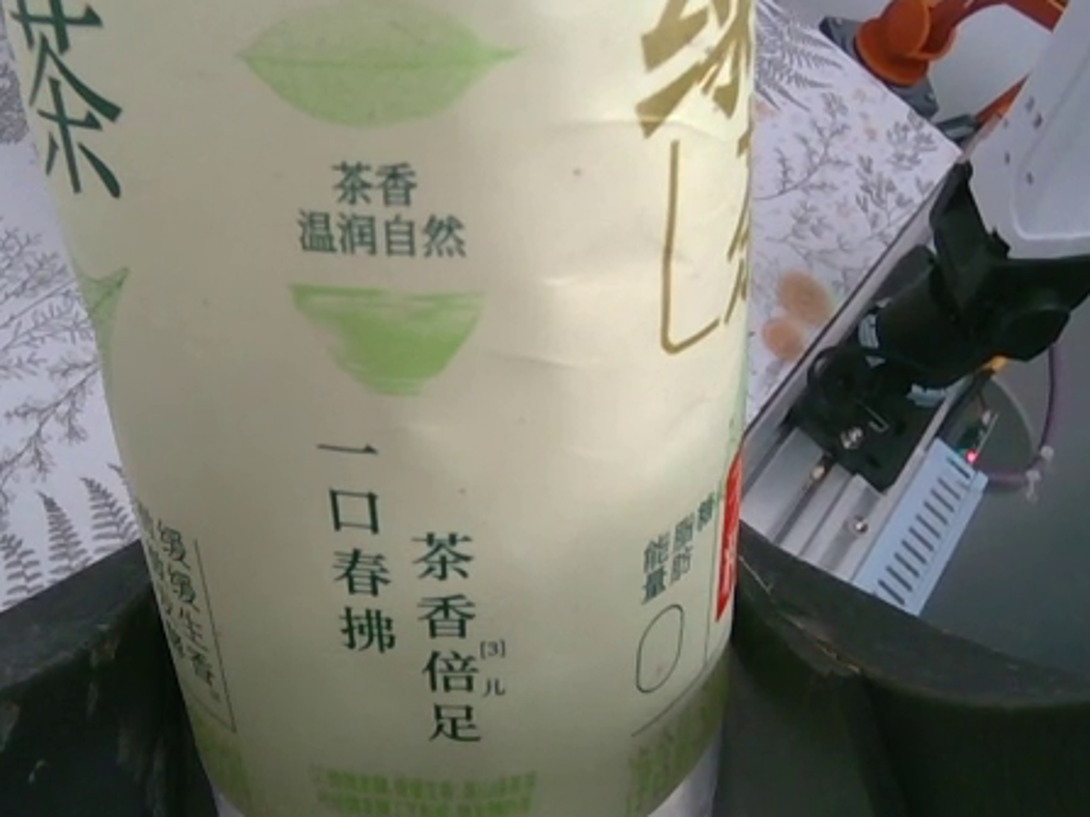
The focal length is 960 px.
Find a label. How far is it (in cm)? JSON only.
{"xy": [386, 54], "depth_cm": 5.4}
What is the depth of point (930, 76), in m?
0.797
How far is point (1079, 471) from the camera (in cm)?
60.2
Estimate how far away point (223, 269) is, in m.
0.061
